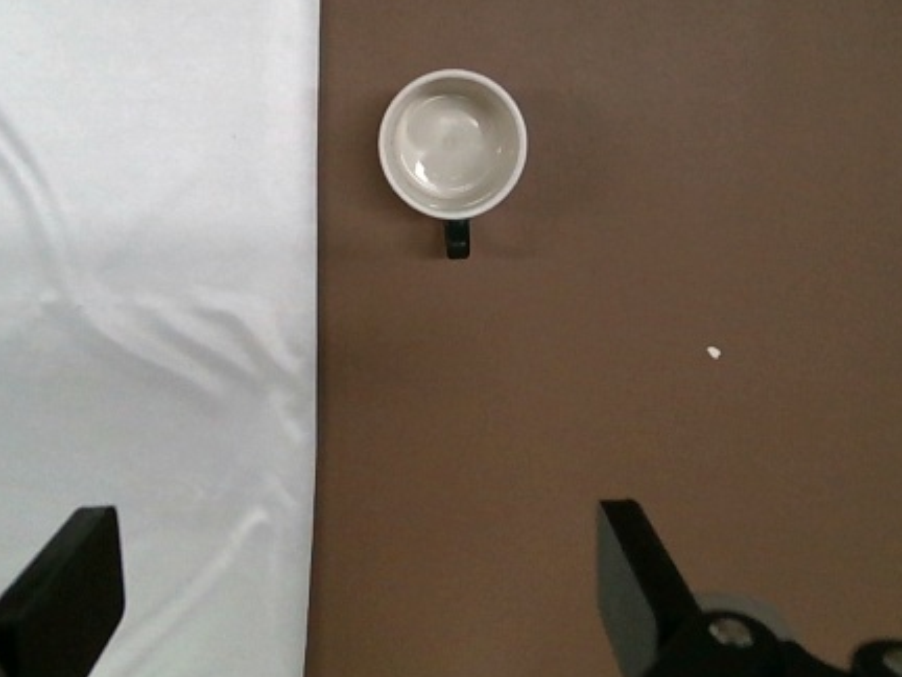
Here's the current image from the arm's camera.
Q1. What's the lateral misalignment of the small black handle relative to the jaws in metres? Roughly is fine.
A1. right 0.04 m

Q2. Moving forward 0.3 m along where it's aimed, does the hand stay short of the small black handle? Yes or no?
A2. yes

